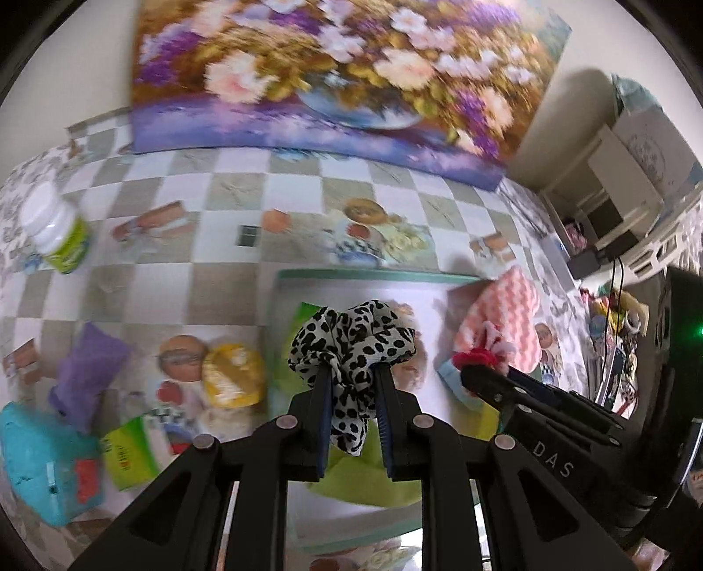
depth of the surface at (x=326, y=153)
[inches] 12.7
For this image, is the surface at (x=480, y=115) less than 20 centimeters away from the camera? No.
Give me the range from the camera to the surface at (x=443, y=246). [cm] 31.5
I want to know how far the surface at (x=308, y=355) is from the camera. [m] 0.124
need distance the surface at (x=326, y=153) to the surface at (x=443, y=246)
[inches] 7.8
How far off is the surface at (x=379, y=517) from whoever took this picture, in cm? 18.0
